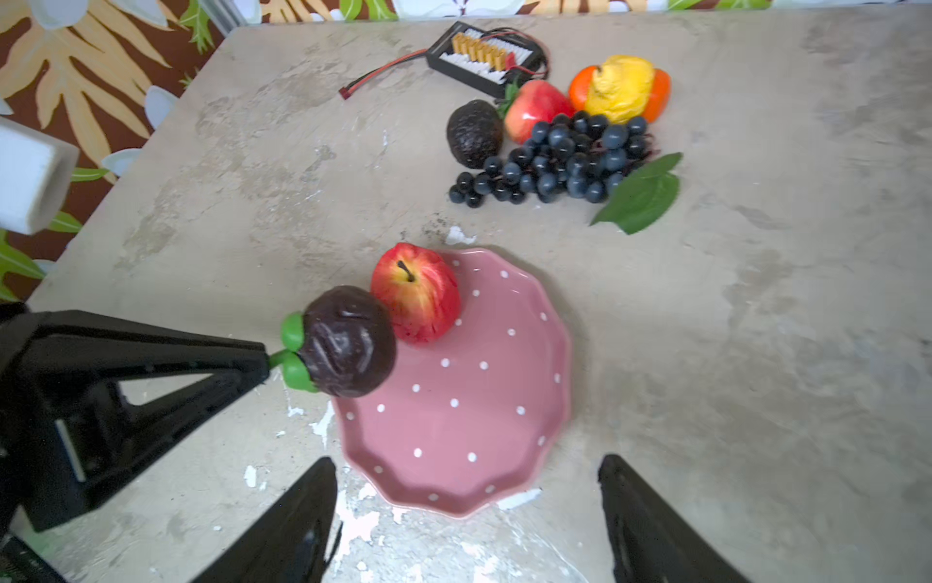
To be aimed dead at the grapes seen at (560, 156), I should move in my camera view up.
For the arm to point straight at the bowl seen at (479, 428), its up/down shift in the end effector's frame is 11.2 centimeters down.
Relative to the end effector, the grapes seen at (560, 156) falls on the right.
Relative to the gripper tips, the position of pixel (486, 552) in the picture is lower.
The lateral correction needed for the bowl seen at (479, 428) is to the right.
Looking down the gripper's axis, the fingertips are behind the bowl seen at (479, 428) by 11.9 centimeters.
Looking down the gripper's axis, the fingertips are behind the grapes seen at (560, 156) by 23.5 centimeters.
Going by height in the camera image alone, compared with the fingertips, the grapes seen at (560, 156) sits higher.
